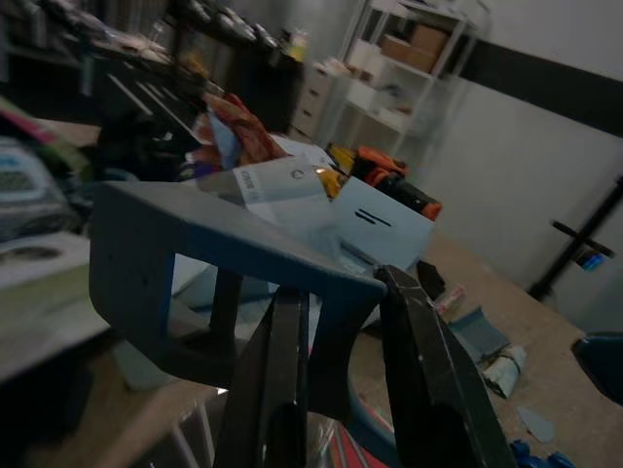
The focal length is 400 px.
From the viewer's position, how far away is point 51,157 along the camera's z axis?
298 millimetres

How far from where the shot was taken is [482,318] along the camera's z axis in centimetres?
43.8

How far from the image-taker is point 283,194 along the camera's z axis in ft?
1.203

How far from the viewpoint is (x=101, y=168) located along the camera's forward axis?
0.359 m

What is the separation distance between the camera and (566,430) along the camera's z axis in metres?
0.359

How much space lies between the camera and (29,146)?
0.936ft

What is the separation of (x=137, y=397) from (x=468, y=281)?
0.454 m

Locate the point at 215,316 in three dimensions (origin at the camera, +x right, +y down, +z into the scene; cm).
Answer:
(-3.1, 2.6, 12.4)

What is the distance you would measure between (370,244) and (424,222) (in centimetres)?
6.3

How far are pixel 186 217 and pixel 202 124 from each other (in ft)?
1.078

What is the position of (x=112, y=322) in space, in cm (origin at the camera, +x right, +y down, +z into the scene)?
(-6.4, 2.8, 12.4)

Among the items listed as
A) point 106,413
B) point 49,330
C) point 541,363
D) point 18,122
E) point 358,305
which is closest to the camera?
point 358,305

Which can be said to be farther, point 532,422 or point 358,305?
point 532,422

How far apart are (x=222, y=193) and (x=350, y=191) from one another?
0.466 feet

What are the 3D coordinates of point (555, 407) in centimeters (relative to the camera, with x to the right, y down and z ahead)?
(23.5, 17.0, 38.4)

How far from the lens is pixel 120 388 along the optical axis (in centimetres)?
23.0

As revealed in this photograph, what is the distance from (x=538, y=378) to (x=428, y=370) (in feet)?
1.410

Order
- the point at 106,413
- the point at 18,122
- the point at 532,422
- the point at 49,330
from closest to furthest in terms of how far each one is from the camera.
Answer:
the point at 49,330 → the point at 106,413 → the point at 18,122 → the point at 532,422

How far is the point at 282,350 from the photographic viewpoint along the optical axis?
73 millimetres

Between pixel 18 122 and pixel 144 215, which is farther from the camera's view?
pixel 18 122

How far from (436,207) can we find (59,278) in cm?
42.8

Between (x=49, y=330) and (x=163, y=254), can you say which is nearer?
(x=163, y=254)

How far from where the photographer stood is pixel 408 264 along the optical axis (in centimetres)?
40.1
